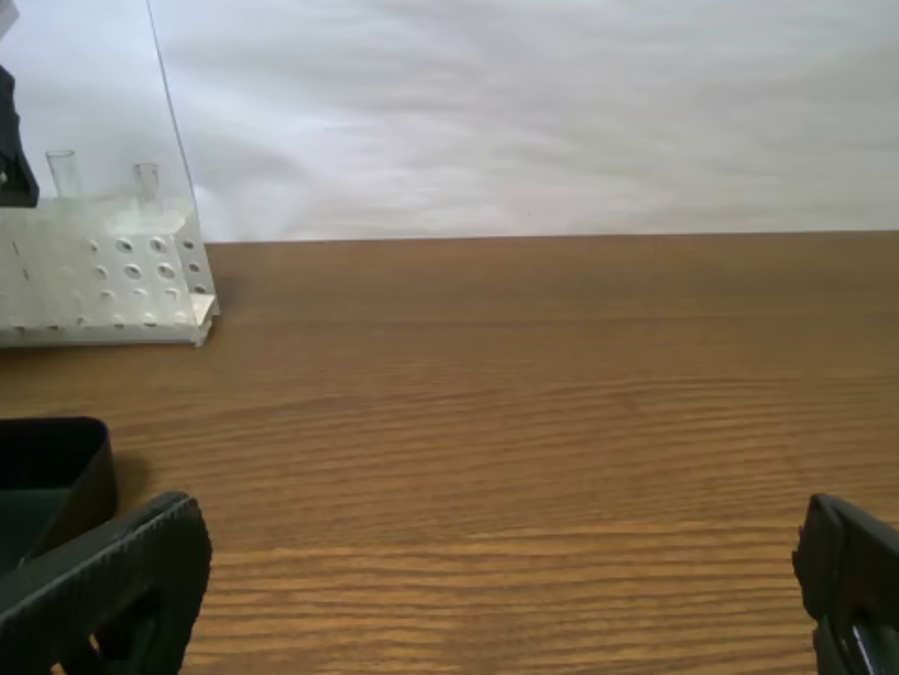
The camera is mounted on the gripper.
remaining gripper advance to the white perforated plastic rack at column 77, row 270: 28.6 cm
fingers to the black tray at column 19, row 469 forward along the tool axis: 14.3 cm
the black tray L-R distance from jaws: left 26.4 cm
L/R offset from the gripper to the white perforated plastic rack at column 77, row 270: left 31.1 cm
